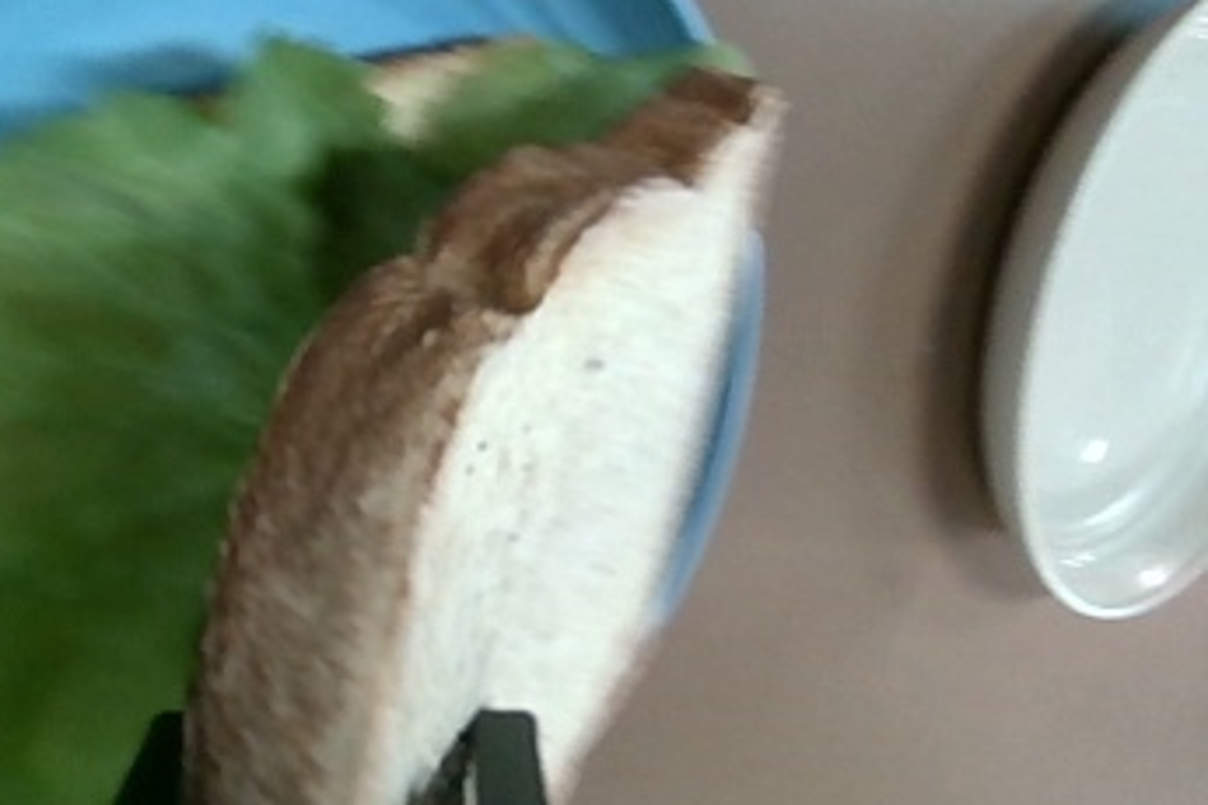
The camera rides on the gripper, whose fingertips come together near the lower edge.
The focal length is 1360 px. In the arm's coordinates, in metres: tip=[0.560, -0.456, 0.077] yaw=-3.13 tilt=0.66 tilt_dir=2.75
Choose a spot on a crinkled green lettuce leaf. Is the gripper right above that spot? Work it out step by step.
Crinkled green lettuce leaf: at (47, 400)
Where the gripper would land: (349, 790)
Offset right in the picture: about -0.015 m
Offset up in the picture: about 0.038 m
Picture right, in the arm's axes = (cos(yaw), sin(yaw)) = (cos(-3.13), sin(-3.13)) = (-1.000, -0.012)
Picture up, in the arm's axes = (-sin(yaw), cos(yaw)) = (0.012, -1.000)
Move = offset right * picture right + offset up * picture up = -0.015 * (-1.000, -0.012) + 0.038 * (0.012, -1.000) = (0.015, -0.038) m
New position = tip + move = (0.560, -0.456) + (0.015, -0.038) = (0.575, -0.494) m
Distance to move = sqrt(0.015^2 + (-0.038)^2) = 0.041 m
Lined up (within 0.02 m)? 0.041 >= 0.02, so no
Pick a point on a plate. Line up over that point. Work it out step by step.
Plate: at (1174, 278)
Where the gripper would land: (349, 790)
Offset right in the picture: about 0.359 m
Offset up in the picture: about -0.033 m, after correcting for the viewing angle (in raw pixels, the point is above the landing spot)
Picture right, in the arm's axes = (cos(yaw), sin(yaw)) = (cos(-3.13), sin(-3.13)) = (-1.000, -0.012)
Picture up, in the arm's axes = (-sin(yaw), cos(yaw)) = (0.012, -1.000)
Move = offset right * picture right + offset up * picture up = 0.359 * (-1.000, -0.012) + (-0.033) * (0.012, -1.000) = (-0.359, 0.029) m
New position = tip + move = (0.560, -0.456) + (-0.359, 0.029) = (0.201, -0.427) m
Distance to move = sqrt((-0.359)^2 + 0.029^2) = 0.360 m
Lined up already (within 0.02 m)? 0.360 >= 0.02, so no
